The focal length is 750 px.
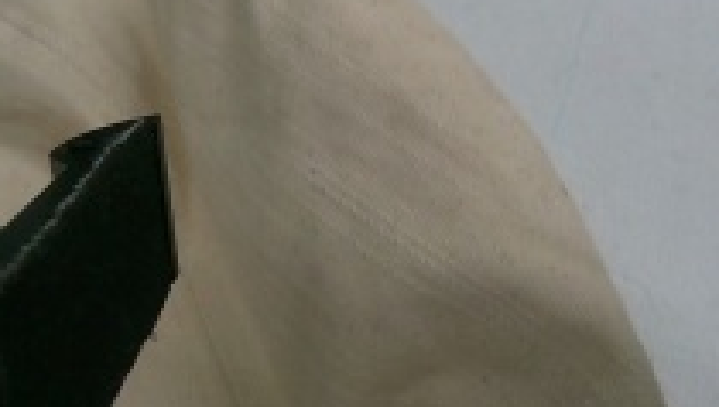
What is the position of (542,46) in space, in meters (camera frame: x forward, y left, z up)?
(0.230, -0.058, 0.050)

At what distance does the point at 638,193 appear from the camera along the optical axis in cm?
19.5

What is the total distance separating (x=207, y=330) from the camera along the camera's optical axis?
0.551 ft

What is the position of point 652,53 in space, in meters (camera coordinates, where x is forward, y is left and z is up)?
(0.226, -0.092, 0.047)

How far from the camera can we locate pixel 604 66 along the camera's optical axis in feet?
0.73

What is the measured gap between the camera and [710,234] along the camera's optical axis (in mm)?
186

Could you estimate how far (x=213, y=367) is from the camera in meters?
0.17

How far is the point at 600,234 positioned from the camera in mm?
188

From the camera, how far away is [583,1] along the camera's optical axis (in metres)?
0.24

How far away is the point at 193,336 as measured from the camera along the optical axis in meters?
0.17

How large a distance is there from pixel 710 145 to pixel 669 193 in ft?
0.08

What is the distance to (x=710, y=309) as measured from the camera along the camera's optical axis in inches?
6.85

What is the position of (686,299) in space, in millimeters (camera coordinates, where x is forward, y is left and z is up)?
(176, -77, -23)
